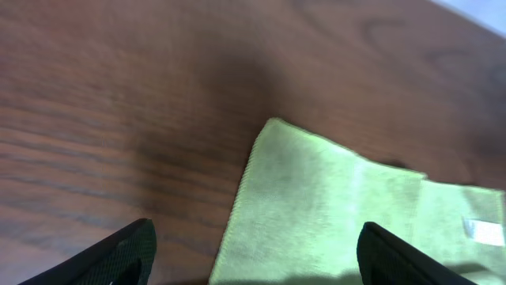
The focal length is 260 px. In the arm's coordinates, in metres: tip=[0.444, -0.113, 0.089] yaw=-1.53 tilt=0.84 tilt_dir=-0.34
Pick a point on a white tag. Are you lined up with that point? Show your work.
White tag: at (484, 232)
Going straight down, the gripper lands at: (203, 228)
Error right in the image ≈ 0.293 m
Error up in the image ≈ -0.005 m
Image right, in the arm's axes = (cos(yaw), sin(yaw)) = (cos(-1.53), sin(-1.53)) = (0.041, -0.999)
Image up, in the arm's axes = (-sin(yaw), cos(yaw)) = (0.999, 0.041)
Move = error right * image right + error up * image up = 0.293 * (0.041, -0.999) + (-0.005) * (0.999, 0.041) = (0.007, -0.293) m
New position = tip + move = (0.444, -0.113) + (0.007, -0.293) = (0.451, -0.406) m
Length of the move = sqrt(0.007^2 + (-0.293)^2) = 0.293 m
Lined up (within 0.02 m)? 0.293 >= 0.02, so no
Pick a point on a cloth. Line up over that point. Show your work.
Cloth: at (315, 190)
Going straight down, the gripper lands at: (203, 228)
Error right in the image ≈ 0.088 m
Error up in the image ≈ 0.030 m
Image right, in the arm's axes = (cos(yaw), sin(yaw)) = (cos(-1.53), sin(-1.53)) = (0.041, -0.999)
Image up, in the arm's axes = (-sin(yaw), cos(yaw)) = (0.999, 0.041)
Move = error right * image right + error up * image up = 0.088 * (0.041, -0.999) + 0.030 * (0.999, 0.041) = (0.034, -0.087) m
New position = tip + move = (0.444, -0.113) + (0.034, -0.087) = (0.478, -0.200) m
Length of the move = sqrt(0.034^2 + (-0.087)^2) = 0.093 m
Lined up already (within 0.02 m)? 0.093 >= 0.02, so no
